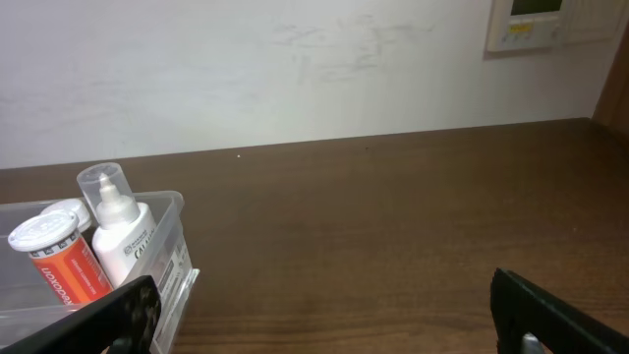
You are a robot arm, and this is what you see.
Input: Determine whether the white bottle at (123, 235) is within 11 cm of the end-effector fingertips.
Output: no
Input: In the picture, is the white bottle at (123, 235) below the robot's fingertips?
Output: no
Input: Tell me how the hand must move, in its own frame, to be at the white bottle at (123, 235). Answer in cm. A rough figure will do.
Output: left: 15; down: 7; forward: 13
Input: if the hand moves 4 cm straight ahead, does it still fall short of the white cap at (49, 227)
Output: yes
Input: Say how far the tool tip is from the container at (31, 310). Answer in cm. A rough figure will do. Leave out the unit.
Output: 20
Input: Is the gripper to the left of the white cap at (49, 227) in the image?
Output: no
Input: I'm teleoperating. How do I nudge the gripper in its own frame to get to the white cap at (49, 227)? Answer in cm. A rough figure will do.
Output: left: 16; down: 4; forward: 9
